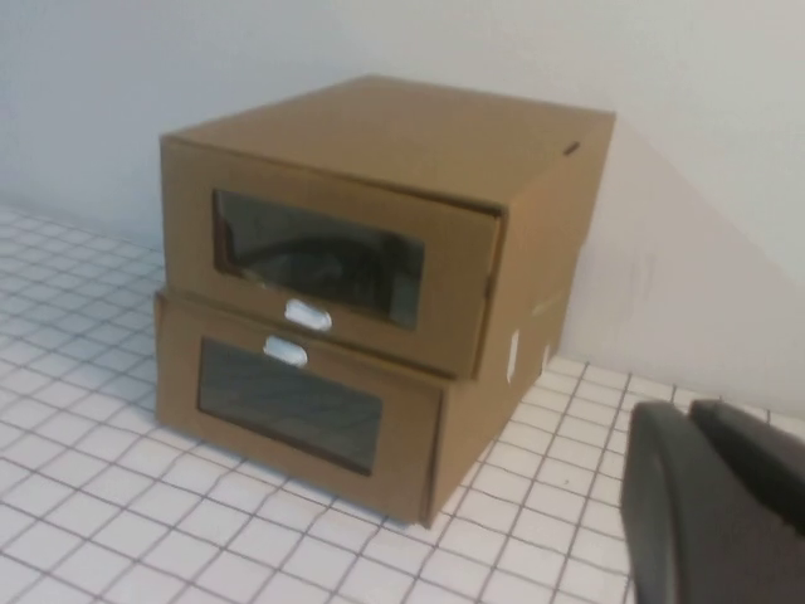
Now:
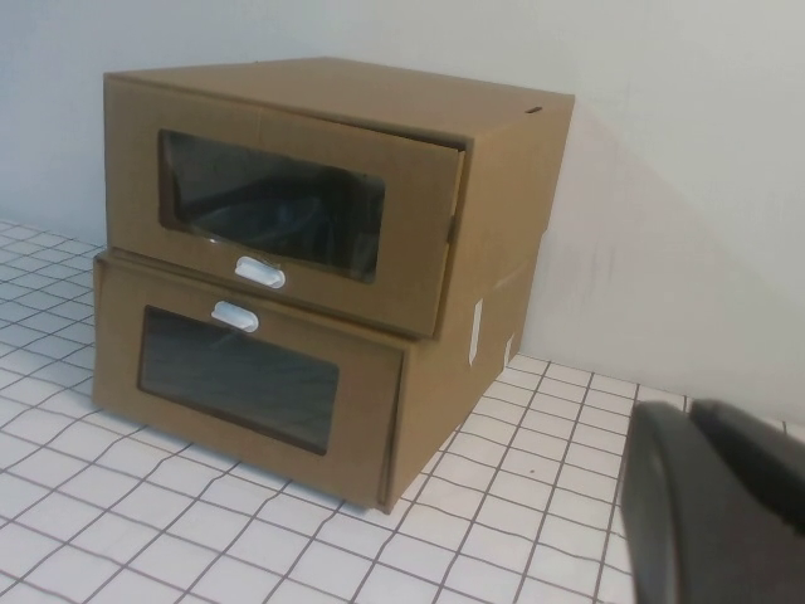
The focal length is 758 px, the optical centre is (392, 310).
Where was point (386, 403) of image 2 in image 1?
[426, 434]
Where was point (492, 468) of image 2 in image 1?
[528, 479]
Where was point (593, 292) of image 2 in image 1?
[628, 297]
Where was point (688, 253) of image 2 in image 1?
[724, 262]
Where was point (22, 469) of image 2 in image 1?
[94, 488]
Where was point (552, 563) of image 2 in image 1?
[583, 577]
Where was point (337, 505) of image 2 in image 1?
[381, 520]
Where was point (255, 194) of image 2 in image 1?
[301, 242]
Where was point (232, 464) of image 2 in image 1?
[284, 479]
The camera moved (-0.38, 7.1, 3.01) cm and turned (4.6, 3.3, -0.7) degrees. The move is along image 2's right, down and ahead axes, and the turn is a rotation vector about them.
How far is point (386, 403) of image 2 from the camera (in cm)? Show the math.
In image 1: (426, 434)
Lens distortion: small
With the camera's turn undone = (426, 434) rotated by (-4.6, -3.3, 0.7) degrees = (381, 497)
Disparity in y = 497 − 403 = 94 px
Pixels from centre = 497 − 310 = 187 px
Depth = (focal length × move down − pixels from centre × move ahead) / disparity = (758 × 7.1 − 187 × 3.01) / 94 = (5381.8 − 562.87) / 94 = 4818.93 / 94 = 51.3 cm
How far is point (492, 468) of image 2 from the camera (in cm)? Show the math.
In image 1: (528, 479)
Lens distortion: small
With the camera's turn undone = (528, 479) rotated by (-4.6, -3.3, 0.7) degrees = (483, 544)
Disparity in y = 544 − 468 = 76 px
Pixels from centre = 544 − 310 = 234 px
Depth = (focal length × move down − pixels from centre × move ahead) / disparity = (758 × 7.1 − 234 × 3.01) / 76 = (5381.8 − 704.34) / 76 = 4677.46 / 76 = 61.5 cm
